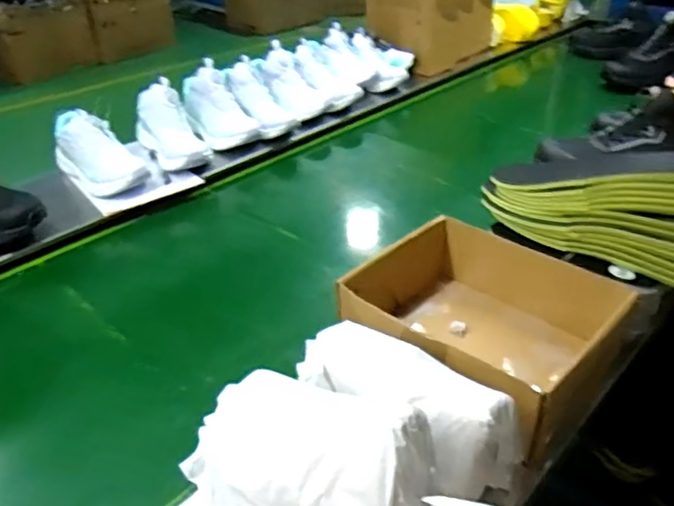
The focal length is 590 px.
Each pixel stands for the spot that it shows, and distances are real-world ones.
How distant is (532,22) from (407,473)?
5.514 ft

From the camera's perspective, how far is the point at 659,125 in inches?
36.72

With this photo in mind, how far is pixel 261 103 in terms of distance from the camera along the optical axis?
124.8 cm

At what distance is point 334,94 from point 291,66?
11.6 centimetres

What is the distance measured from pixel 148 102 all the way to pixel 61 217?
0.889ft

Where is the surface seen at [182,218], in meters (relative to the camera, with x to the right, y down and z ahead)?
(-0.297, -0.066, 1.130)

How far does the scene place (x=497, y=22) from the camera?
169.0cm

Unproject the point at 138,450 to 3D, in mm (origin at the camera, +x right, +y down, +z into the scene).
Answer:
(-224, 222, 661)

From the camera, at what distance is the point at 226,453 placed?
1.603 ft

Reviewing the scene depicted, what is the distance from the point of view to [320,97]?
1.292m

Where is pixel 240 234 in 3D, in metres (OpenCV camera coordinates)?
(-0.176, -0.033, 1.072)

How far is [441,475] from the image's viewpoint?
48.5 cm

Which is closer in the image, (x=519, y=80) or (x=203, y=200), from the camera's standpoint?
(x=203, y=200)

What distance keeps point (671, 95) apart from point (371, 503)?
857 millimetres

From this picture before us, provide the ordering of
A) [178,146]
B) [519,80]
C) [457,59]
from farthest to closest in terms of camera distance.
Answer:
[519,80]
[457,59]
[178,146]

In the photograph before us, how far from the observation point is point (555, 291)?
71.5cm

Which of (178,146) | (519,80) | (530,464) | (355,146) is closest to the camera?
(530,464)

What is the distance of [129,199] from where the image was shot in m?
1.052

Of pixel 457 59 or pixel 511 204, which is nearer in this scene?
pixel 511 204

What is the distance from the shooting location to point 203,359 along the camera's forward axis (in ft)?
2.443

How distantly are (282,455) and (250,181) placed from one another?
0.836 meters

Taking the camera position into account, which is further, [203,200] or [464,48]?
[464,48]

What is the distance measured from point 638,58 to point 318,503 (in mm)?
1457
